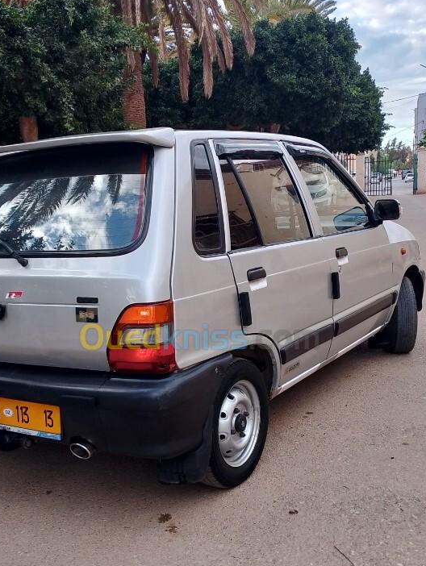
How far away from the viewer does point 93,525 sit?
321 cm

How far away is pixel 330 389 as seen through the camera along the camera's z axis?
5098mm

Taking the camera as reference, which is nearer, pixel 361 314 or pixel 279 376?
pixel 279 376

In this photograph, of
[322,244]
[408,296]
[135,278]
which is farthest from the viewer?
[408,296]

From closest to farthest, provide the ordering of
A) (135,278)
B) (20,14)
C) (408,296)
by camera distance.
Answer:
(135,278) → (408,296) → (20,14)

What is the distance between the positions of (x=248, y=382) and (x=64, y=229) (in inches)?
48.6

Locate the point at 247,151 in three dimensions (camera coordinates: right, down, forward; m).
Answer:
(0.19, -0.74, 3.90)

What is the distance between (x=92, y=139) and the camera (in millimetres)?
3293

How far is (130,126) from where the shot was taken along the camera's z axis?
15.9 m

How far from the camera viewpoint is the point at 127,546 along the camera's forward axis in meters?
3.01

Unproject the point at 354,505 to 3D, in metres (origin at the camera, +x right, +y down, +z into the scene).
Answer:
(0.69, 1.09, 3.26)

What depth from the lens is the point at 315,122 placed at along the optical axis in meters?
26.4

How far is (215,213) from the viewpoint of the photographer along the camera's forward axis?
343 centimetres

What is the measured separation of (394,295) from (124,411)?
328 centimetres

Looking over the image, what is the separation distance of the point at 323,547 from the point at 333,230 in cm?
229

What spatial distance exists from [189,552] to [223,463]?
0.55 meters

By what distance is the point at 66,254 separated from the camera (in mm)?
3128

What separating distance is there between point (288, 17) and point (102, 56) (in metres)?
15.8

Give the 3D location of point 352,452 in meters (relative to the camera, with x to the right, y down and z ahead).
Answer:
(0.82, 0.99, 3.91)

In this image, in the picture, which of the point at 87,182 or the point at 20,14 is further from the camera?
the point at 20,14

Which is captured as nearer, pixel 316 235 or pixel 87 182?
pixel 87 182

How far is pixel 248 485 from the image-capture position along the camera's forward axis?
11.7ft

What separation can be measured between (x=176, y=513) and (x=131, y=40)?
10.7 metres
